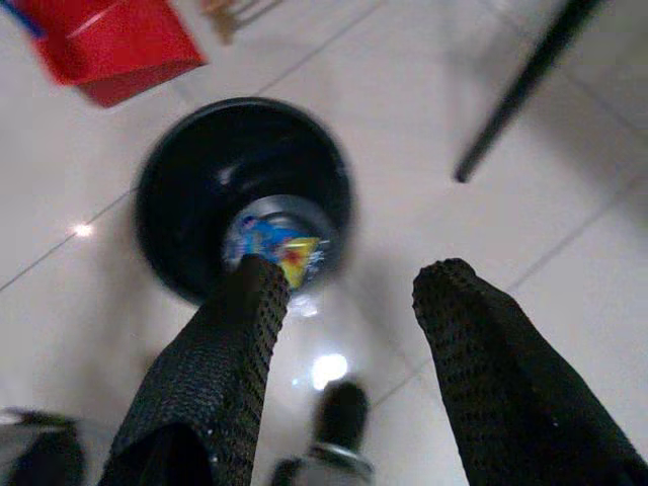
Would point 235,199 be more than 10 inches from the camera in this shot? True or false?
true
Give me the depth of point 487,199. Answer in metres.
0.672 metres
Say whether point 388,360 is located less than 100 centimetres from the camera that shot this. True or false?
true
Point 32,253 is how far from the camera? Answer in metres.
0.712 metres
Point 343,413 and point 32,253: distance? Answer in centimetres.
59.0 centimetres
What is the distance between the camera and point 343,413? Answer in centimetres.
63.0 centimetres
